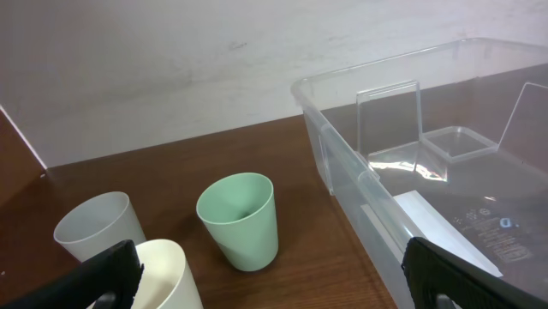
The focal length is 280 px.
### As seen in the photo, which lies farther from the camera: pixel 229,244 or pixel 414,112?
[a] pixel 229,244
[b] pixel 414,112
b

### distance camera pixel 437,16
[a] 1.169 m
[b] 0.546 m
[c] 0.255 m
b

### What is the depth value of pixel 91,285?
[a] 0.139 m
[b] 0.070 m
b

